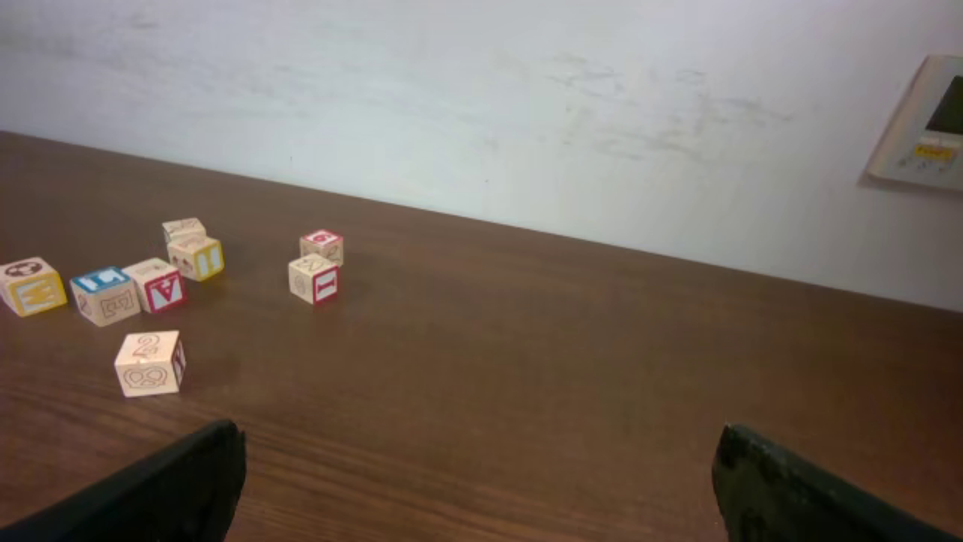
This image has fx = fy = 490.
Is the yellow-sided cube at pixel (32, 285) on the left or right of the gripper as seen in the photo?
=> left
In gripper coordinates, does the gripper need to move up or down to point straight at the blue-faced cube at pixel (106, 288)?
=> down
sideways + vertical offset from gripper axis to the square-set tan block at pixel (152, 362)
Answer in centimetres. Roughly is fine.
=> 20 to the left / 11 down
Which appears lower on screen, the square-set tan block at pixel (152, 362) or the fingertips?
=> the fingertips
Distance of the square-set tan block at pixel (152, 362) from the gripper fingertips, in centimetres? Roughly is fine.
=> 29
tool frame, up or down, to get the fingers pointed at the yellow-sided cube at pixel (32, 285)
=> down
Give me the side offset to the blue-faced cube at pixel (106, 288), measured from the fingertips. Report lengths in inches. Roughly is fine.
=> 11 to the left
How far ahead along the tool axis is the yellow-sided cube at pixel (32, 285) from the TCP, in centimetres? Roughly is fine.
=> 25
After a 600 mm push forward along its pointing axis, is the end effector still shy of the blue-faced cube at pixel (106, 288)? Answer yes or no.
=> no
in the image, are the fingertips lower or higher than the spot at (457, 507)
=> higher
